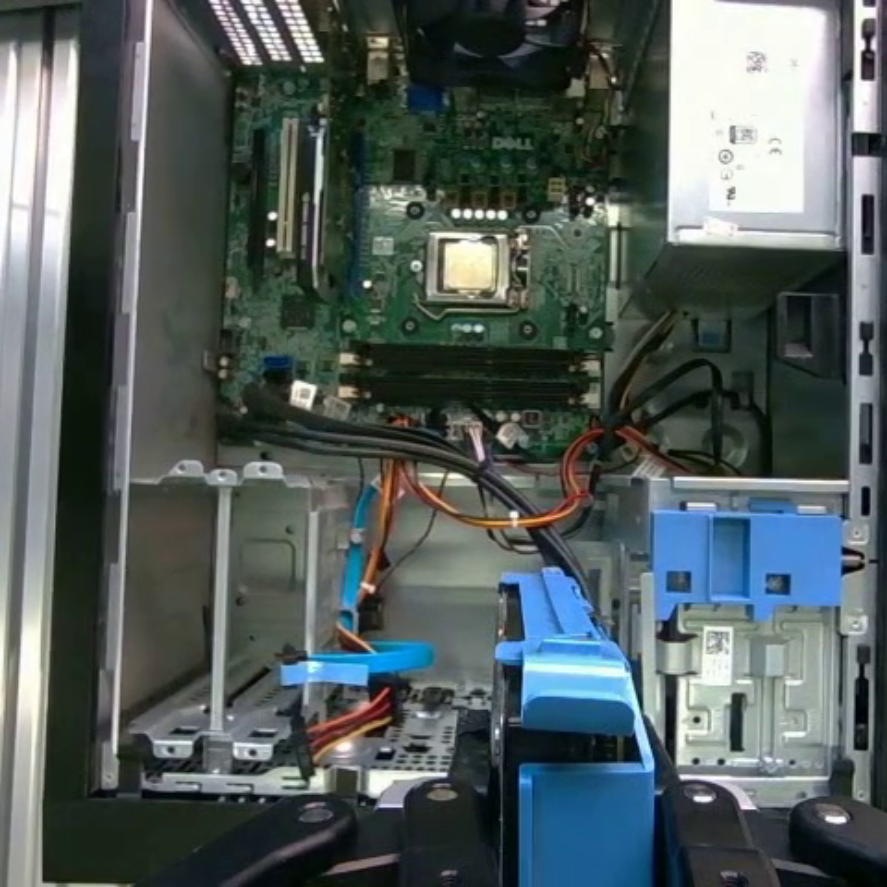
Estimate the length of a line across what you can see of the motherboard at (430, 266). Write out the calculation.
True span ≈ 24.1 cm
Endpoints: (228, 258), (606, 273)
Span in the image = √((606 - 228)² + (273 - 258)²) = 378 px
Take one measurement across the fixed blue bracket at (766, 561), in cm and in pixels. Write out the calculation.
True span ≈ 8.1 cm
Endpoints: (651, 561), (839, 561)
Span in the image = 839 - 651 = 188 px
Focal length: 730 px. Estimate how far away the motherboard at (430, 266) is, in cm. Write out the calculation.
Depth = focal length × true span / span in the image = 730 × 24.1 / 378 = 46.5 cm
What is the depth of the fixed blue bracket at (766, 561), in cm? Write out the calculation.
Depth = focal length × true span / span in the image = 730 × 8.1 / 188 = 31.5 cm
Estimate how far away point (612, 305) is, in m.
0.472
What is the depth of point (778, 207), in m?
0.326
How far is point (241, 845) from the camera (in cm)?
9.3
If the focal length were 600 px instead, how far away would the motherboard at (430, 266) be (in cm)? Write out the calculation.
Depth = focal length × true span / span in the image = 600 × 24.1 / 378 = 38.3 cm
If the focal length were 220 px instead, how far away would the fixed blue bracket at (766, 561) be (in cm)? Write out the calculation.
Depth = focal length × true span / span in the image = 220 × 8.1 / 188 = 9.5 cm
